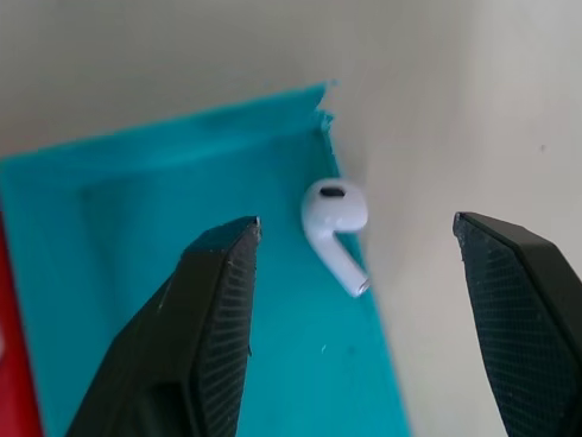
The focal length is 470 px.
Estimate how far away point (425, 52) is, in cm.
15.5
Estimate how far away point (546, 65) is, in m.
0.16
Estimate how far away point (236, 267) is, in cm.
7.8
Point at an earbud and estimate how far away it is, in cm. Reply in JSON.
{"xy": [334, 216], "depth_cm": 12.7}
